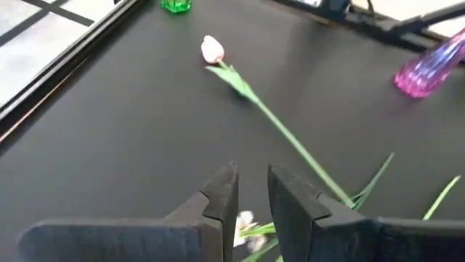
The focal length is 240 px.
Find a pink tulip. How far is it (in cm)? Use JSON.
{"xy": [212, 48], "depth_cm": 38.9}
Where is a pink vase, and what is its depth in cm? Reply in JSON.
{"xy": [420, 76], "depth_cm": 41.0}
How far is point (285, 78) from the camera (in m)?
0.411
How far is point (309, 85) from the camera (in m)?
0.411
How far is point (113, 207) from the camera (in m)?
0.269
